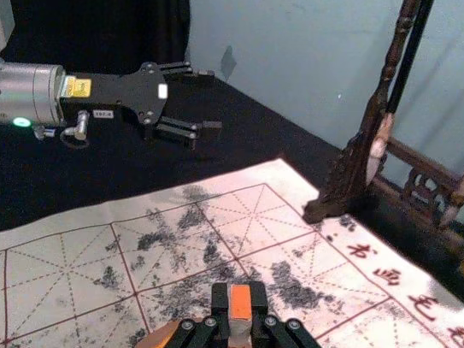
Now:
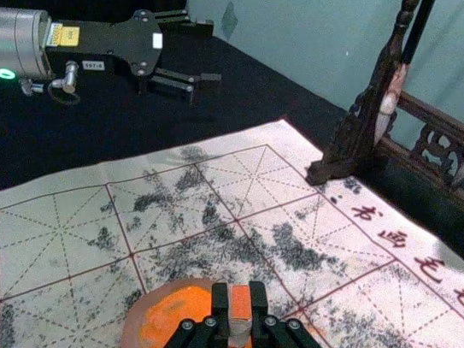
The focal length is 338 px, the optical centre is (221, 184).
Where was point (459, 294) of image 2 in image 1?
[452, 332]
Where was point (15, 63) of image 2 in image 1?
[31, 113]
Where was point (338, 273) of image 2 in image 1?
[335, 311]
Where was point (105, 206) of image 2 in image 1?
[110, 245]
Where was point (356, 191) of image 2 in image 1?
[351, 229]
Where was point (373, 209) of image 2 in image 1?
[368, 246]
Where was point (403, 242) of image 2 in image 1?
[397, 280]
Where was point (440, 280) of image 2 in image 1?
[434, 319]
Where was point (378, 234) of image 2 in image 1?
[373, 272]
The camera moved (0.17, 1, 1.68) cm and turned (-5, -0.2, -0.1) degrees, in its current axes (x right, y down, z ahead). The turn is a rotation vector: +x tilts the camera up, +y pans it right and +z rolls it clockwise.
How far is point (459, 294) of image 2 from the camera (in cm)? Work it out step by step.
Match in image 1: (452, 332)
Lens distortion: small
Without the rotation = (452, 332) rotated by (5, 0.2, 0.1) degrees = (446, 299)
Disparity in x = 446 - 459 = -13 px
Pixels from centre = 446 - 221 = 225 px
Depth = (focal length × move right - pixels from centre × move ahead) / disparity = (338 × 0.17 - 225 × 1.68) / (-13) = (57.46 - 378) / (-13) = -320.54 / (-13) = 24.7 cm
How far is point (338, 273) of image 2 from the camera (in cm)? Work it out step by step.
Match in image 1: (335, 311)
Lens distortion: small
Without the rotation = (335, 311) rotated by (5, 0.2, 0.1) degrees = (333, 279)
Disparity in y = 279 - 273 = 6 px, too small to triangulate
Estimated depth ≈ 26.9 cm
